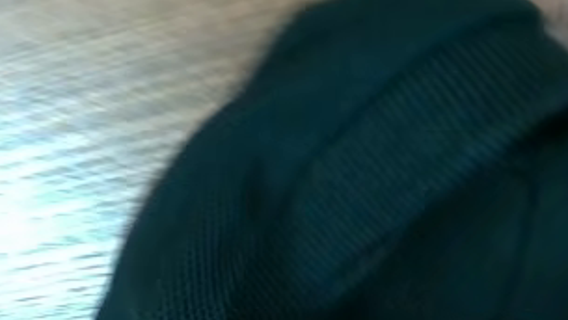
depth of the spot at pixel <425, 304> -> about 12.9 cm
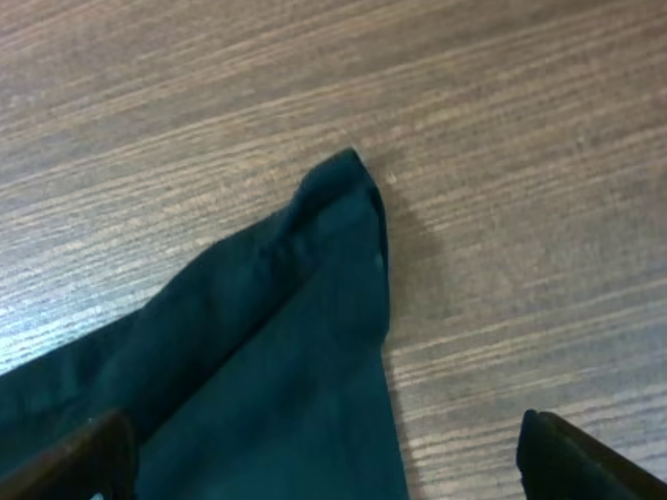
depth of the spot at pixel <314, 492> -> about 15.7 cm
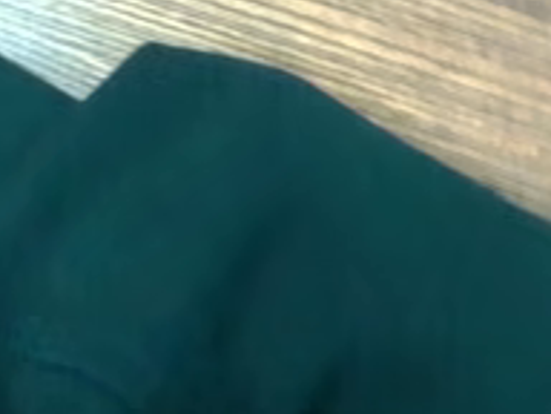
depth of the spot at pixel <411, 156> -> about 20.4 cm
